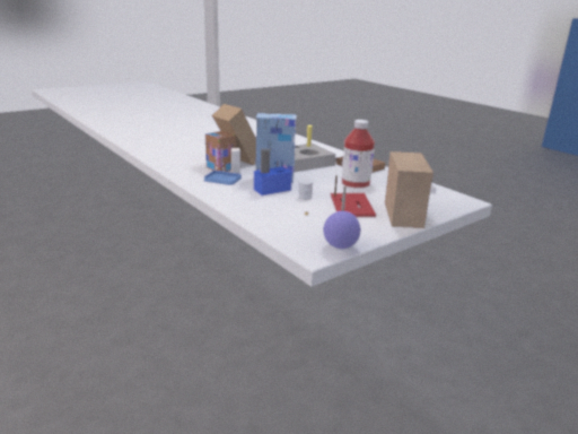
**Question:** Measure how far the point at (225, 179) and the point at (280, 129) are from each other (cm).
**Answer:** 18.1cm.

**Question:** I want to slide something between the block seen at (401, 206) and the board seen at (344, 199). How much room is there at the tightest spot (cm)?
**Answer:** 2.6cm.

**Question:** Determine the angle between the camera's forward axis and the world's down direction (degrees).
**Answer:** 66°.

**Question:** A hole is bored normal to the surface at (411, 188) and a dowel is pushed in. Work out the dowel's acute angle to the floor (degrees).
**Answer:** 0°.

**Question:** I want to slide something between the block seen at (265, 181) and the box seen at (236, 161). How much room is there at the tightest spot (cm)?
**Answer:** 10.2cm.

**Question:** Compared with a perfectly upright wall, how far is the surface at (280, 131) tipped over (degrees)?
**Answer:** 0°.

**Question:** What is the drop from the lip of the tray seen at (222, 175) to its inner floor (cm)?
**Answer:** 0.8cm.

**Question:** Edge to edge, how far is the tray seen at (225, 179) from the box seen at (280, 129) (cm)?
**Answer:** 3.6cm.

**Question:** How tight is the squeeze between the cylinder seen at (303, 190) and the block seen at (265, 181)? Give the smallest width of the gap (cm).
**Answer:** 3.3cm.

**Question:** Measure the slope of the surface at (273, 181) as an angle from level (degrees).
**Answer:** 89°.

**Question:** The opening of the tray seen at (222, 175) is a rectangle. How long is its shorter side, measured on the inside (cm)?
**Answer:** 5.5cm.

